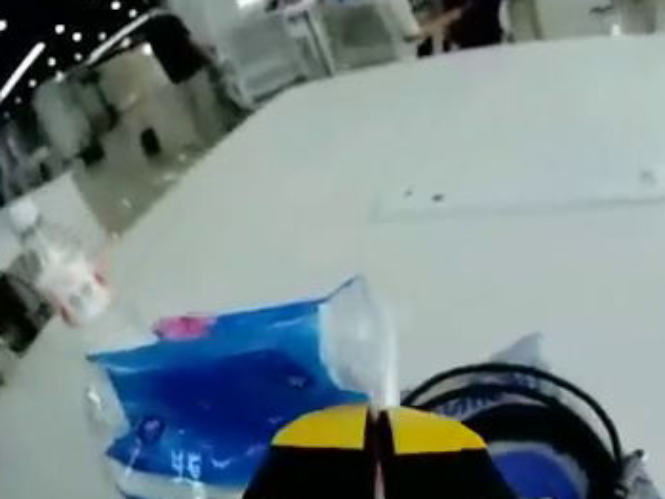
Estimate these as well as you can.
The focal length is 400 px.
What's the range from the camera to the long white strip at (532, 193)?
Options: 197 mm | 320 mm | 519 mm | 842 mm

320 mm

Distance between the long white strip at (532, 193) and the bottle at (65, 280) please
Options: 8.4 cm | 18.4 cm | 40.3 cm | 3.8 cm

40.3 cm

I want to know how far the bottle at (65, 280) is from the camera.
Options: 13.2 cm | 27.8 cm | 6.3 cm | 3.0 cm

27.8 cm

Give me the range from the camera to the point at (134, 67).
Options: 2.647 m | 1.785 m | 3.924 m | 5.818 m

3.924 m

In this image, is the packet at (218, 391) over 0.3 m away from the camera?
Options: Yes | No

No

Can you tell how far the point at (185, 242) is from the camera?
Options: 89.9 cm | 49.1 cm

49.1 cm

